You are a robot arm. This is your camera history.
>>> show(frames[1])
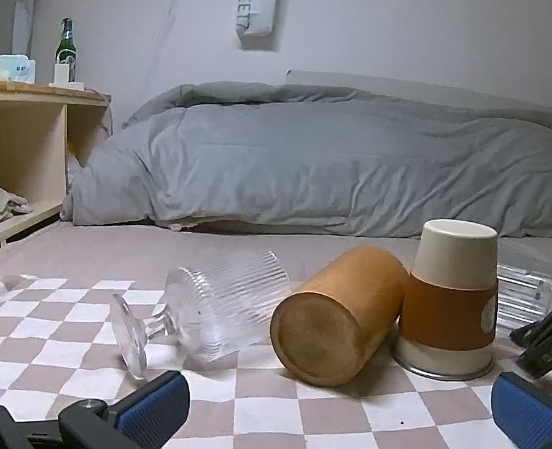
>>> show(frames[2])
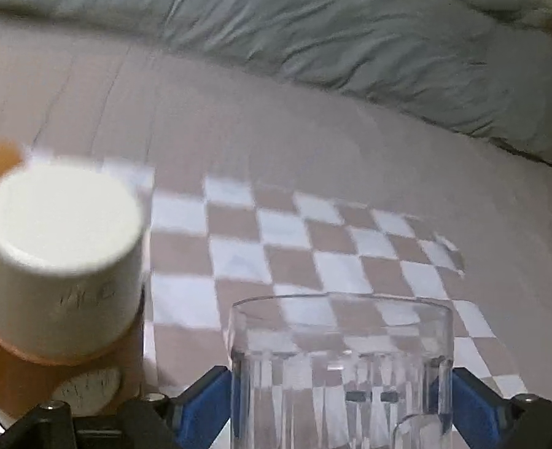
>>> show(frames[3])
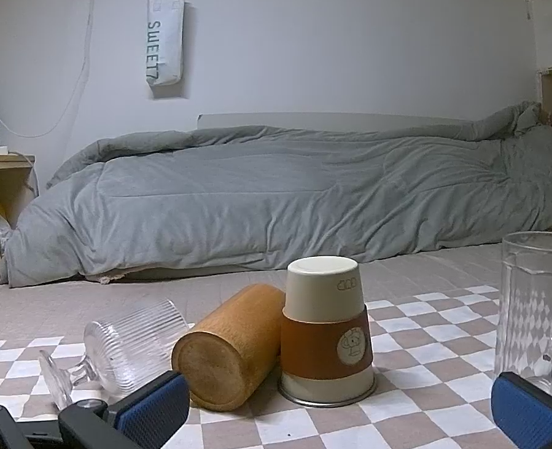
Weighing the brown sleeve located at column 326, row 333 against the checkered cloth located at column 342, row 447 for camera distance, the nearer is the checkered cloth.
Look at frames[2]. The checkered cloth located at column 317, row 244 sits 341 mm from the camera.
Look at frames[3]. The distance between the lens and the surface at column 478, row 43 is 1551 mm.
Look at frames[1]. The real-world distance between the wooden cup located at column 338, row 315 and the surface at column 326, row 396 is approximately 54 mm.
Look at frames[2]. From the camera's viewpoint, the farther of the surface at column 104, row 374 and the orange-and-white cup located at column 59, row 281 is the surface at column 104, row 374.
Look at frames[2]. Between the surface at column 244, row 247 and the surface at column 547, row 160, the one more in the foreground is the surface at column 244, row 247.
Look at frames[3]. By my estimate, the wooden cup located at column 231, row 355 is 312 mm from the camera.
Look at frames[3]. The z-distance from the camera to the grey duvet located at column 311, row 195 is 1147 mm.
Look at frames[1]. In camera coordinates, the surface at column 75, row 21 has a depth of 1288 mm.
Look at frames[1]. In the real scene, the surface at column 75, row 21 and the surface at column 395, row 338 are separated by 1429 mm, point to point.
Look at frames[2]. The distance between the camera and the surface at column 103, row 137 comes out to 494 mm.
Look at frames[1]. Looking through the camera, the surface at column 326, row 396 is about 274 mm away.
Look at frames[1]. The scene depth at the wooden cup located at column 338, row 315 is 270 mm.
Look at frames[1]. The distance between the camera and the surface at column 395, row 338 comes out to 336 mm.
